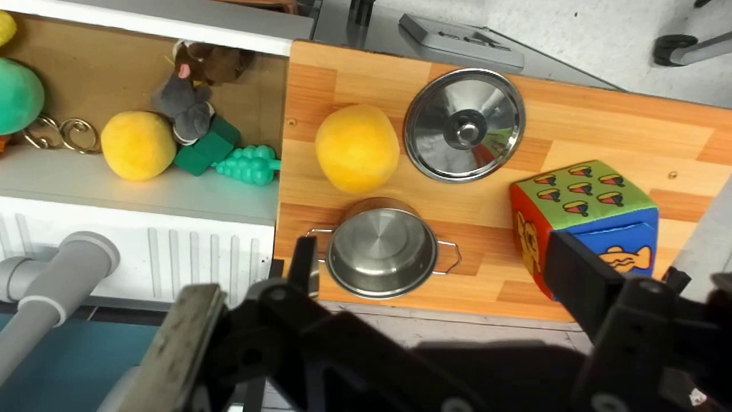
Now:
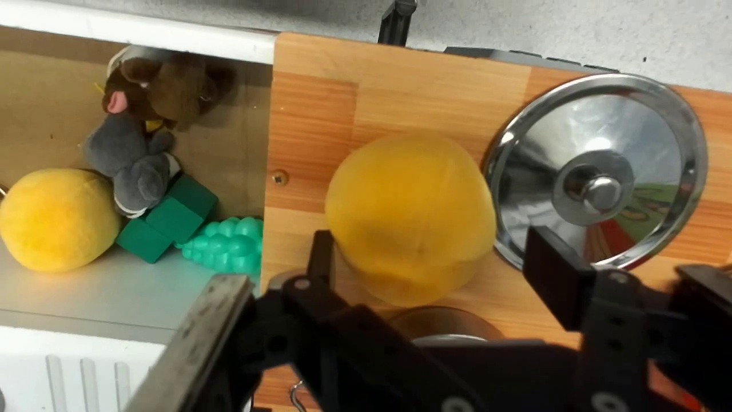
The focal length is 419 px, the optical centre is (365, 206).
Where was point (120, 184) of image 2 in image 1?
[181, 123]
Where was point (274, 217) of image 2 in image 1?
[288, 144]
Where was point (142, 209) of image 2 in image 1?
[194, 139]
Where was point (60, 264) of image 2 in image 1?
[145, 175]
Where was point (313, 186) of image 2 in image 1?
[310, 127]
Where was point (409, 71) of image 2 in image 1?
[365, 63]
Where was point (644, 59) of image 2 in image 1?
[579, 16]
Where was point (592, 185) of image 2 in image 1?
[463, 128]
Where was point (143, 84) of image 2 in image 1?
[199, 60]
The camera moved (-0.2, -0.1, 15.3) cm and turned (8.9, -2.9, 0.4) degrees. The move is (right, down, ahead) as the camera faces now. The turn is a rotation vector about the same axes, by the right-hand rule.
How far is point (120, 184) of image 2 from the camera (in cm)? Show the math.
Same point in image 1: (181, 123)
Lens distortion: small
Corrected for the turn = (181, 123) rotated by (-8.9, 2.9, -0.4) degrees = (208, 191)
Shift in x = 208 - 120 = 88 px
Pixels from centre = 208 - 365 = -157 px
Depth = (focal length * move right - pixels from centre * move ahead) / shift = (419 * (-0.2) - (-157) * 15.3) / 88 = (-83.8 - (-2402.1)) / 88 = 2318.3 / 88 = 26.3 cm
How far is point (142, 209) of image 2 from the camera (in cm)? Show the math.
Same point in image 1: (194, 139)
Lens distortion: small
Corrected for the turn = (194, 139) rotated by (-8.9, 2.9, -0.4) degrees = (220, 206)
Shift in x = 220 - 142 = 78 px
Pixels from centre = 220 - 365 = -145 px
Depth = (focal length * move right - pixels from centre * move ahead) / shift = (419 * (-0.2) - (-145) * 15.3) / 78 = (-83.8 - (-2218.5)) / 78 = 2134.7 / 78 = 27.4 cm
